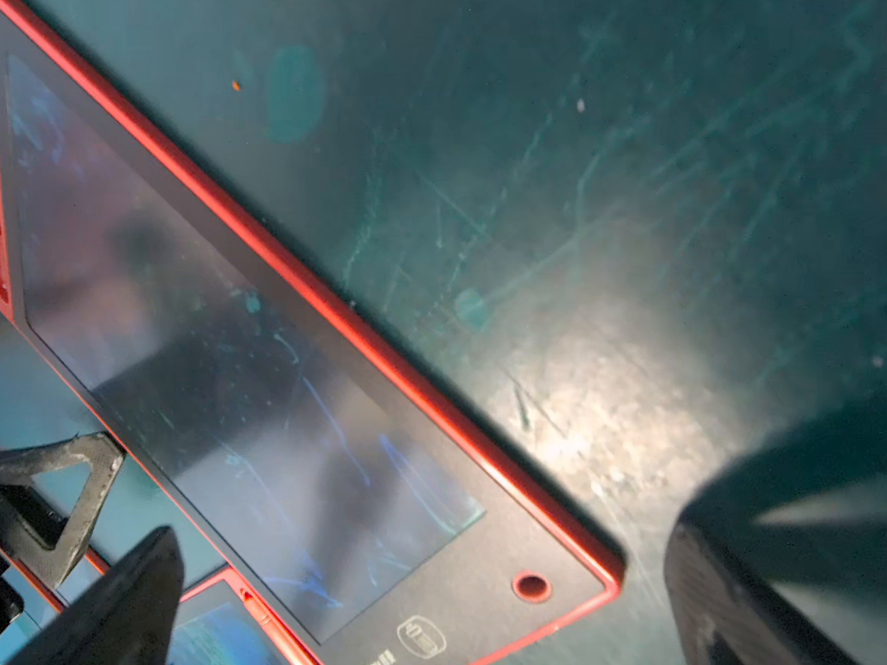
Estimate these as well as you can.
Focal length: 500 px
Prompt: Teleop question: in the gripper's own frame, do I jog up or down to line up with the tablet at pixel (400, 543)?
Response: Down

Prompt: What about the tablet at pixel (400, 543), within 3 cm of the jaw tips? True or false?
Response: False

